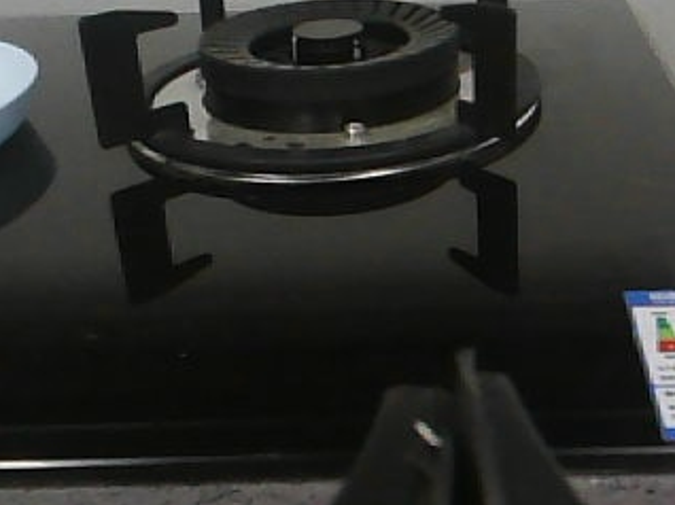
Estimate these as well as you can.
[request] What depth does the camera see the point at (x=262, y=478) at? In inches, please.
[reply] ~9.7 in
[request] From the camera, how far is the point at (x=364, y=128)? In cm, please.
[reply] ~39.6 cm
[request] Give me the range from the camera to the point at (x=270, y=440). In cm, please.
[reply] ~25.1 cm
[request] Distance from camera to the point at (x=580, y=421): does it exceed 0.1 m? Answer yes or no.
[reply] yes
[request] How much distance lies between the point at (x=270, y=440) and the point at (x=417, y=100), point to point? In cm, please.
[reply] ~19.2 cm
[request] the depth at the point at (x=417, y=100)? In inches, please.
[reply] ~16.0 in
